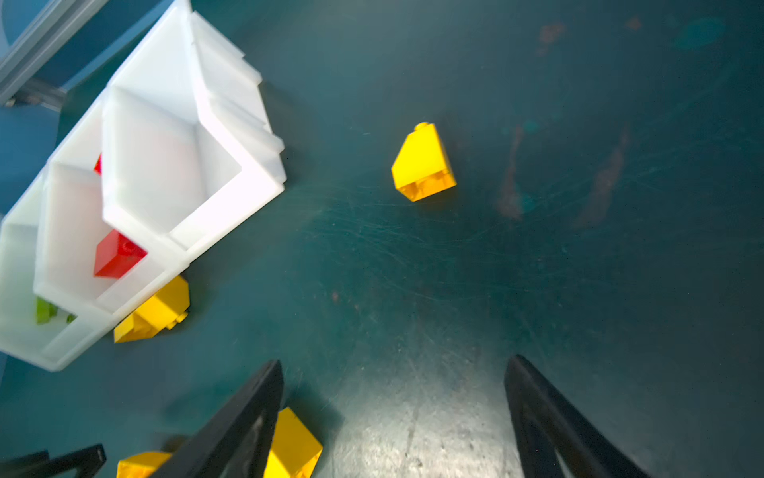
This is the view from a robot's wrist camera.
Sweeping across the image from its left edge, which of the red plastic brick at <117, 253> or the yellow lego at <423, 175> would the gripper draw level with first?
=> The red plastic brick.
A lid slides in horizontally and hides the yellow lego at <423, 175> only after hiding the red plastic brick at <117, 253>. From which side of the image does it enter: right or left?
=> Left.
